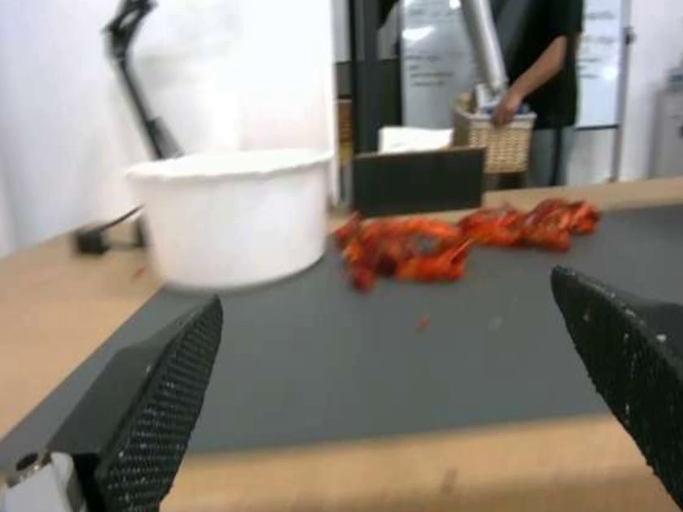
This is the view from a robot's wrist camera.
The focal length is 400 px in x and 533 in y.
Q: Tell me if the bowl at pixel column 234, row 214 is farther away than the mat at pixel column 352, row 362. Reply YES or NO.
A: YES
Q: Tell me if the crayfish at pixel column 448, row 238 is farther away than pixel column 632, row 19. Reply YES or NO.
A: NO
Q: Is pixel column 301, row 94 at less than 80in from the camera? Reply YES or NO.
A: YES
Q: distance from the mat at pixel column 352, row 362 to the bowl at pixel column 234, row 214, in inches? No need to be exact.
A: Estimated: 7in.
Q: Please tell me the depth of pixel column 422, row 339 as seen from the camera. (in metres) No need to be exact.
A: Close to 0.28m.
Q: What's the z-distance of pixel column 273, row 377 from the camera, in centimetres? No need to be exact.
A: Depth: 25cm.
